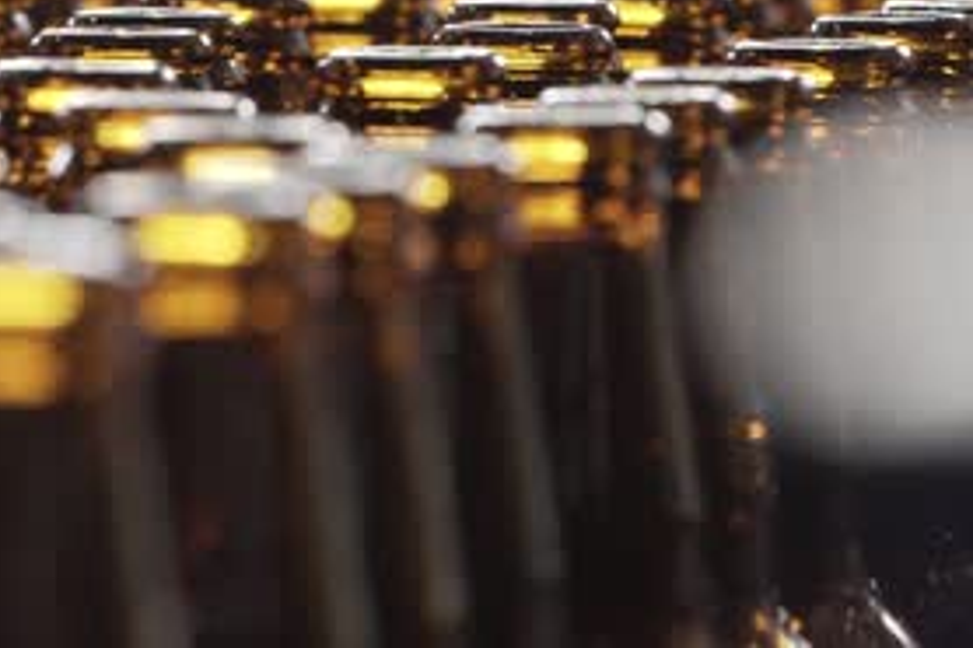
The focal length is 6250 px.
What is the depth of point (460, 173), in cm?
80.7
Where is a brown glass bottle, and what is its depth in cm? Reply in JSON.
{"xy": [236, 145], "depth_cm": 81.1}
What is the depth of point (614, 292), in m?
0.87
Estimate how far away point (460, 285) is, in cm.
82.7
